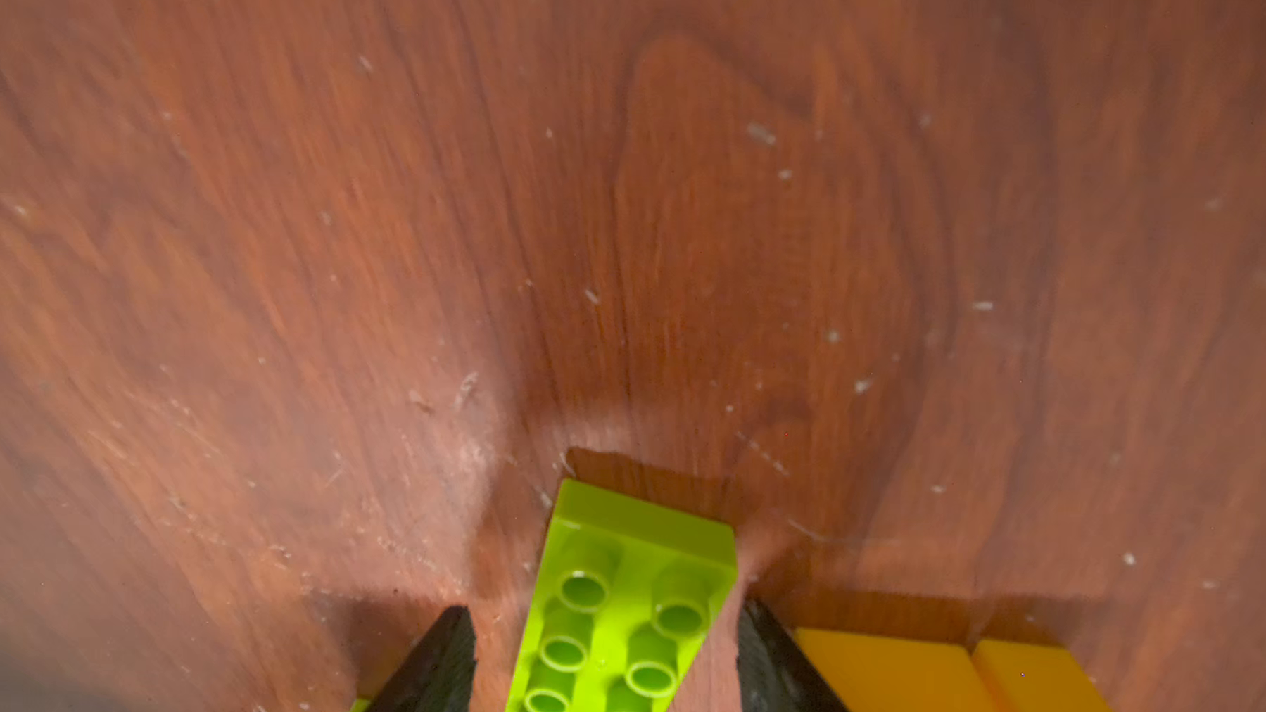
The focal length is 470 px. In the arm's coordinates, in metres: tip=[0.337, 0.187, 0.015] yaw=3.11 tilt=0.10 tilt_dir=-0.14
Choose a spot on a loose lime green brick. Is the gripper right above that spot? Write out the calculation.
Loose lime green brick: pixel (627, 631)
Spot straight below the gripper: (615, 636)
Offset right in the picture ≈ 0.003 m
Offset up in the picture ≈ 0.012 m
Picture right, in the arm's axes = (cos(yaw), sin(yaw)) = (cos(3.11), sin(3.11)) = (-1.000, 0.032)
Picture up, in the arm's axes = (-sin(yaw), cos(yaw)) = (-0.032, -1.000)
Move = offset right × picture right + offset up × picture up = 0.003 × (-1.000, 0.032) + 0.012 × (-0.032, -1.000) = (-0.003, -0.012) m
Goal = tip + move = (0.337, 0.187) + (-0.003, -0.012) = (0.334, 0.175) m
Length of the move = √((-0.003)² + (-0.012)²) = 0.012 m
Lined up (within 0.02 m)? 0.012 < 0.02, so yes
